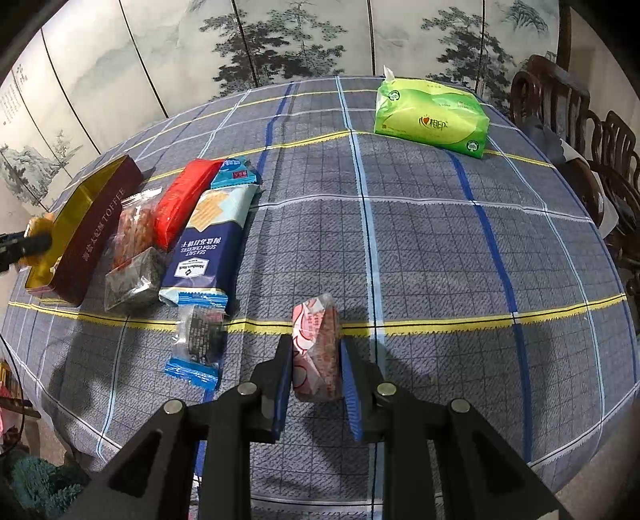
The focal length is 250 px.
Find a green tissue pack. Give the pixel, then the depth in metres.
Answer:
(432,117), 0.200 metres

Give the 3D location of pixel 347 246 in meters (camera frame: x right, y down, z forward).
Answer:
(0.022, -0.022, 0.174)

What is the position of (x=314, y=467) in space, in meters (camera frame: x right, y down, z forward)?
(-0.001, 0.103, 0.104)

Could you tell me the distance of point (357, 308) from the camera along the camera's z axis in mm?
150

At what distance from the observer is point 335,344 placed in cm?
11.2

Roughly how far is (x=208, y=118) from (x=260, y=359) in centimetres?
47.3

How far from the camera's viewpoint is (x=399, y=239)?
0.170 meters

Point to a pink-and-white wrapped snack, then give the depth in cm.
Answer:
(319, 348), 10.8 cm

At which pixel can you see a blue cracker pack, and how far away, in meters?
(209, 248), 0.171 meters

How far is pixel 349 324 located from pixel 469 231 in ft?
0.408

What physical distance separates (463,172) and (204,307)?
10.33 inches

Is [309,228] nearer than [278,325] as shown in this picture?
No

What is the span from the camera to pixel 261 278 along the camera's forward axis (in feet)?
0.556

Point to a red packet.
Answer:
(182, 200)

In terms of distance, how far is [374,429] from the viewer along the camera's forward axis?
6.5 centimetres

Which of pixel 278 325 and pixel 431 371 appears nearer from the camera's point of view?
pixel 431 371

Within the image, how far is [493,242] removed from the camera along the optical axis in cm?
15.9

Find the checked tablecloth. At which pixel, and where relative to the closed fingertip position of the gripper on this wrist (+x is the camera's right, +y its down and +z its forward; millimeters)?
(439, 248), offset (90, -57, 35)

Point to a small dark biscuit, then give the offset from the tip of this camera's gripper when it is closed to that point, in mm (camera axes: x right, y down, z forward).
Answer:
(198, 339), offset (-73, 2, 7)

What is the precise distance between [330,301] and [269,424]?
2.63 inches

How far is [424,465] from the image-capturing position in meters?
0.043

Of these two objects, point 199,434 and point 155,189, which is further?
point 155,189

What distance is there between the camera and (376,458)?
0.339 feet
